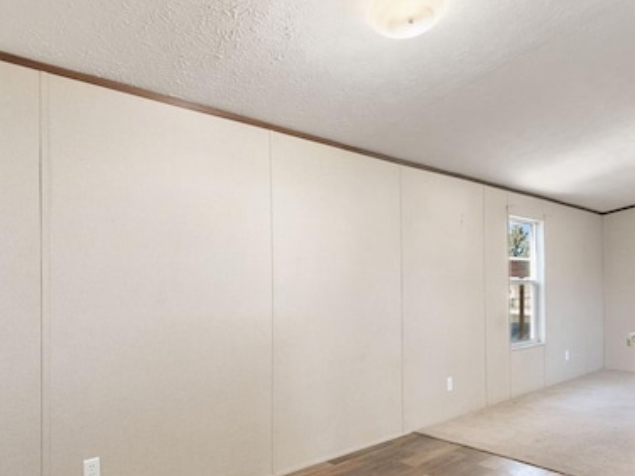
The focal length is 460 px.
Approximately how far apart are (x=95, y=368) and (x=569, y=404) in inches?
180

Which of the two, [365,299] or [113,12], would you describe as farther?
[365,299]

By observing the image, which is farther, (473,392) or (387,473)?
(473,392)

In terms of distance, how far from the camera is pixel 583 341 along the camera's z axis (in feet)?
20.5

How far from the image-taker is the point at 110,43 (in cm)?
218

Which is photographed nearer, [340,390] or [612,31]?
[612,31]

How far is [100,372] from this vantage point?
227 cm

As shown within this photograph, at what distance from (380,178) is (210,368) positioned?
6.67ft

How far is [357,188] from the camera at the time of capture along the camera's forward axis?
141 inches

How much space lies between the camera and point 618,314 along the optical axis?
6.62 metres

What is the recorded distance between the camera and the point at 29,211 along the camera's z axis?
7.14 feet

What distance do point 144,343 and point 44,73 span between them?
4.56 ft

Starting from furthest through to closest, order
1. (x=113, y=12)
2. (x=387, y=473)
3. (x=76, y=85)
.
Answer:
1. (x=387, y=473)
2. (x=76, y=85)
3. (x=113, y=12)

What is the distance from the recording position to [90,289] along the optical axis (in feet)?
7.52

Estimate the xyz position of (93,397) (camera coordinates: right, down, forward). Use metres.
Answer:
(-1.12, 0.80, 2.24)

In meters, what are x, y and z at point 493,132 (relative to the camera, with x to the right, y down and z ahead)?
(1.34, -0.78, 3.57)

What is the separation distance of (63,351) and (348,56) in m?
2.02

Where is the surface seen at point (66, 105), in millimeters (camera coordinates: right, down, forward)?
(-1217, -631, 2335)

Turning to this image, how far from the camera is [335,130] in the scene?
3.30 metres

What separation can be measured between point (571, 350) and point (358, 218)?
4.25 meters

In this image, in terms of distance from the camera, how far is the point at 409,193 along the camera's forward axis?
4.00 meters

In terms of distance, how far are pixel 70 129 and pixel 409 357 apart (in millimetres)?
2928

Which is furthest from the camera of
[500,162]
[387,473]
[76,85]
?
[500,162]
